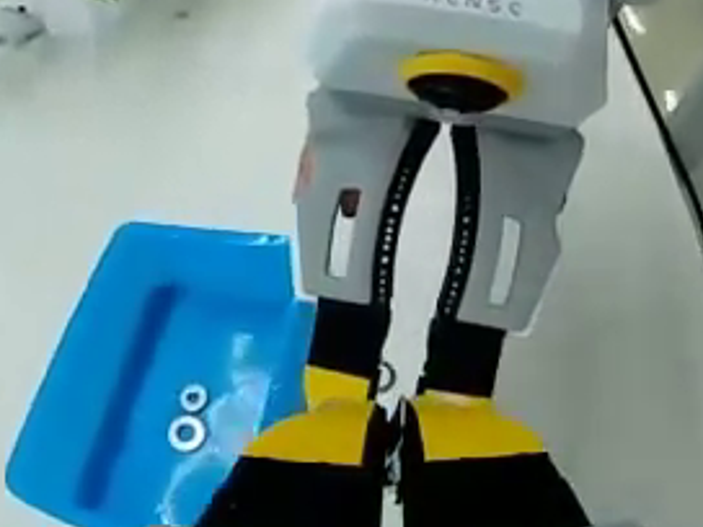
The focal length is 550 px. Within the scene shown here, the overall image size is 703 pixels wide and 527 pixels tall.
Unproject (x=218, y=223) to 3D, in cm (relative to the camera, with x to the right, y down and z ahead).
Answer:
(-9.0, -2.5, 36.3)

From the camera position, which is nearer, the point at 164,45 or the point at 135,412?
the point at 135,412

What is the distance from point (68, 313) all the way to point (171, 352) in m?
0.086

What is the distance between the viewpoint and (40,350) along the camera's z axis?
12.07 inches

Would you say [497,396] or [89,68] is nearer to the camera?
[497,396]

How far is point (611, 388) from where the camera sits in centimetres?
26.0

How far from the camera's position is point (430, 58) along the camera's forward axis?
4.09 inches

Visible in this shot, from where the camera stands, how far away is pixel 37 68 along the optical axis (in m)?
0.537

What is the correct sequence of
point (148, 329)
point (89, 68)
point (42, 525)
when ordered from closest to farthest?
point (42, 525) < point (148, 329) < point (89, 68)

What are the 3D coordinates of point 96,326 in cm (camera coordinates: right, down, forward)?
(-13.6, 3.9, 27.0)

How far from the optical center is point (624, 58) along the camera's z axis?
441mm

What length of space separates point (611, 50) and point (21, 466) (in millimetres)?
559

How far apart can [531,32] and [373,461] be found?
86 millimetres

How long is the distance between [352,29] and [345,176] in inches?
2.53

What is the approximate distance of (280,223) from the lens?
357mm

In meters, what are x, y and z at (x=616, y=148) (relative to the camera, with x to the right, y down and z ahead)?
(0.198, -0.080, 0.368)

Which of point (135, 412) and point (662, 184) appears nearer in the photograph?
point (135, 412)

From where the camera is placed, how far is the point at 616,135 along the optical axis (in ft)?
1.236

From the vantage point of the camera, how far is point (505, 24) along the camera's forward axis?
0.093 metres

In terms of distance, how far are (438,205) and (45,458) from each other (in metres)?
0.279

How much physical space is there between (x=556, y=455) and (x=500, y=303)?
13.2 cm

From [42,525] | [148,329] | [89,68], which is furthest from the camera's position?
[89,68]

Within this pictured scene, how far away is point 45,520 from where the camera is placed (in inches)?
9.38
